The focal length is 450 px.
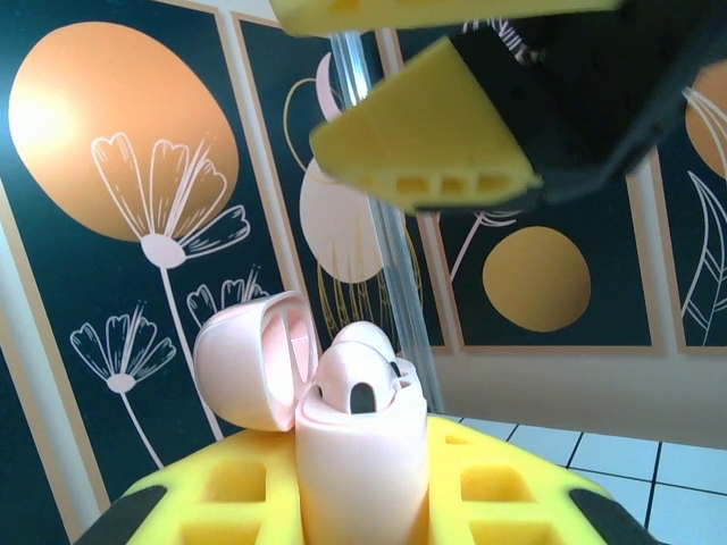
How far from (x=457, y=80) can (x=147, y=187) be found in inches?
19.54

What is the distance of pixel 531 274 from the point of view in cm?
74.8

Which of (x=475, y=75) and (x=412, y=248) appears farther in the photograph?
(x=412, y=248)

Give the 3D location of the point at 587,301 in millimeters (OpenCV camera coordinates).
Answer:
(357, 42, 703)

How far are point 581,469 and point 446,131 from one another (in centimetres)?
61.6

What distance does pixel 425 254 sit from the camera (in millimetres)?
863

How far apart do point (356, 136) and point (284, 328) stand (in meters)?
0.07

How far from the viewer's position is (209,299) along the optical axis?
59.0 cm

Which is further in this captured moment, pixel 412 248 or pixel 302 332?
pixel 412 248

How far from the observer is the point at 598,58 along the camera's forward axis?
118mm

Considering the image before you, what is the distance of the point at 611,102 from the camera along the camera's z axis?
4.64 inches

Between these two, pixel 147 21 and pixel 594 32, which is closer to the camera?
pixel 594 32

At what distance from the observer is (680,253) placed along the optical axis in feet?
2.01

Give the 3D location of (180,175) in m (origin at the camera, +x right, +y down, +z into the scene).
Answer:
(-0.233, -0.128, 0.574)

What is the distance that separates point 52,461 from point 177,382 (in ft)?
0.47

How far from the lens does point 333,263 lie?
776mm

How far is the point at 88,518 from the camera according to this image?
0.46 m

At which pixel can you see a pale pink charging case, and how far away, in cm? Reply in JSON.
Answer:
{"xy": [362, 454], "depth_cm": 6.0}
